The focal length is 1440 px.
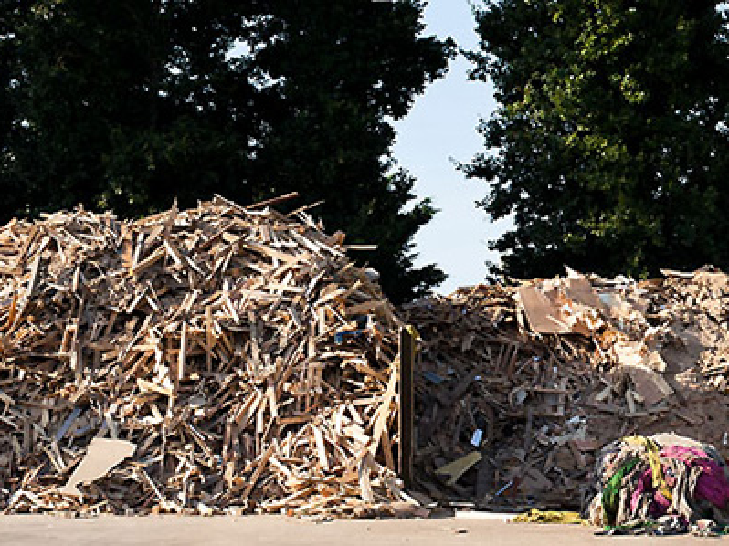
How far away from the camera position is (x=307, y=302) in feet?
45.9

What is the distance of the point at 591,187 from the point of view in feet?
84.8

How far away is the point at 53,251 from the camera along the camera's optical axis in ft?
48.7

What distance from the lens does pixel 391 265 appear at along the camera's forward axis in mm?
24900

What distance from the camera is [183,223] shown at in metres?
14.9

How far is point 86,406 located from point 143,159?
1018 cm

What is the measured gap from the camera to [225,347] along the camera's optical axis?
1372cm

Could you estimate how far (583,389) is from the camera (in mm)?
14980

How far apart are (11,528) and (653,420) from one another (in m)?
6.52

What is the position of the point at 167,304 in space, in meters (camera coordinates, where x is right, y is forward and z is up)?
(-1.94, 14.17, -0.31)

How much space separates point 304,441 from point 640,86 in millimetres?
14621

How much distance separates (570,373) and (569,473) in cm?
148

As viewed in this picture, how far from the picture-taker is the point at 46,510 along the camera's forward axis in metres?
12.6

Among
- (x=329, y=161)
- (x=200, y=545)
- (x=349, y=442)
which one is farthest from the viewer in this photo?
(x=329, y=161)

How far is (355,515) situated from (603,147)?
14659 millimetres

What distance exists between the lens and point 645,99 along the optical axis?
25.5 m

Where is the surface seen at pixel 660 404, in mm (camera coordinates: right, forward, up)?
(2984, 14674, -1327)

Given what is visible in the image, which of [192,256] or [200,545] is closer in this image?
[200,545]

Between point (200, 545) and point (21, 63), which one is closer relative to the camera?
point (200, 545)

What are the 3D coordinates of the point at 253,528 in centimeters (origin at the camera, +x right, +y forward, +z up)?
(-89, 1153, -204)

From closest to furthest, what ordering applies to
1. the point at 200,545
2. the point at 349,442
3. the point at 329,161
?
the point at 200,545
the point at 349,442
the point at 329,161

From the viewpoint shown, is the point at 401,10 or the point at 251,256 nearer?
the point at 251,256

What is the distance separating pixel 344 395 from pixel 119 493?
225 centimetres
